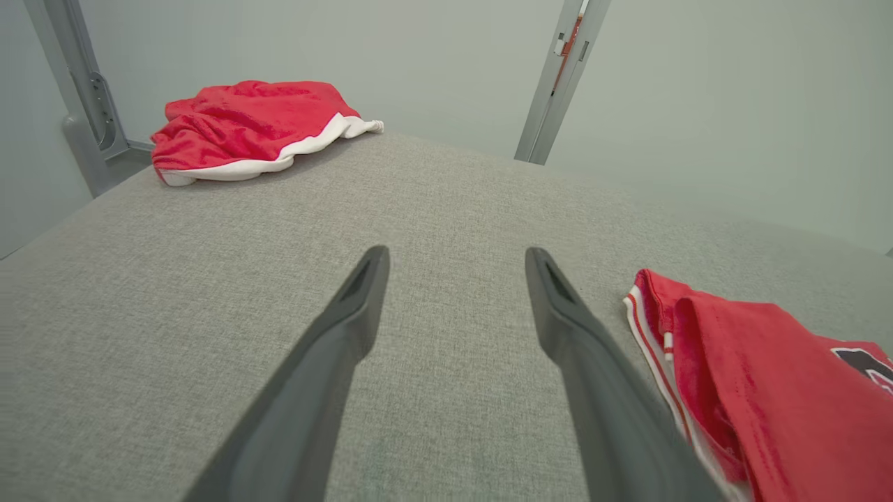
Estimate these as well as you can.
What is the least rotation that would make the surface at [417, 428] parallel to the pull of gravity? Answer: 90°
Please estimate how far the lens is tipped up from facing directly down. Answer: 47°
